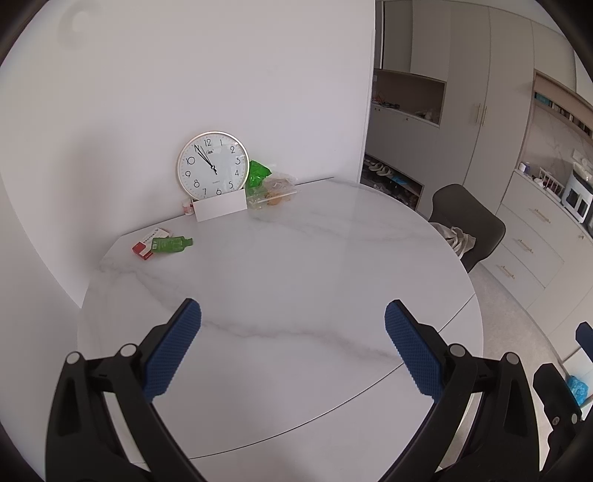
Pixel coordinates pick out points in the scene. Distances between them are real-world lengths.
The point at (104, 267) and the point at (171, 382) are 499 millimetres apart.
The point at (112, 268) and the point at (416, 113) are 2648 millimetres apart.
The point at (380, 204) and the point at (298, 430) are 824 millimetres apart.
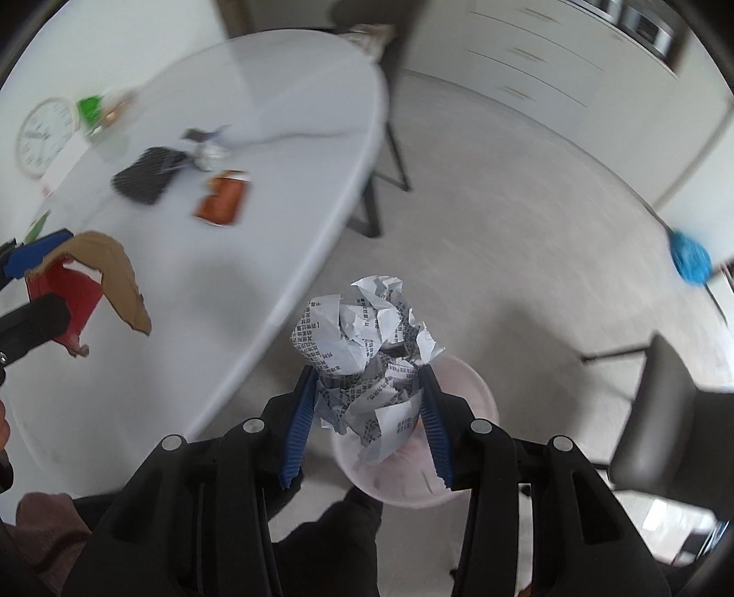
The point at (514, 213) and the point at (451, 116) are 744 millimetres apart.
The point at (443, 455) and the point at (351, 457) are 401 millimetres apart.
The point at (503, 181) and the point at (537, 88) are 775 millimetres apart.
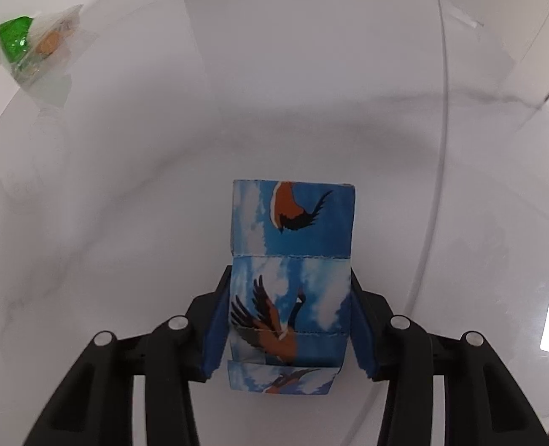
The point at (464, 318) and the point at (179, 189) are 200 millimetres apart.
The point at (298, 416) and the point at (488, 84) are 346 millimetres apart.
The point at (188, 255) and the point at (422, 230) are 142 millimetres apart.
